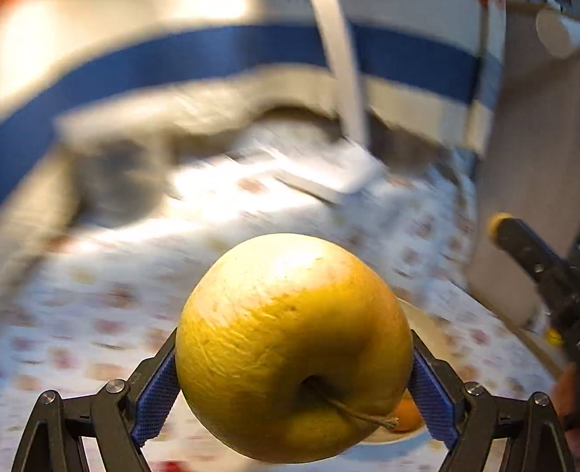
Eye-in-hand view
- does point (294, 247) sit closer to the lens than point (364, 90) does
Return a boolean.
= True
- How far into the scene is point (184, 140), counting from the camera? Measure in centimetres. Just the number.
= 29.0
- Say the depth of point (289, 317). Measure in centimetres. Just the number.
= 7.2
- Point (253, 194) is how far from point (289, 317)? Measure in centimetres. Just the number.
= 20.3
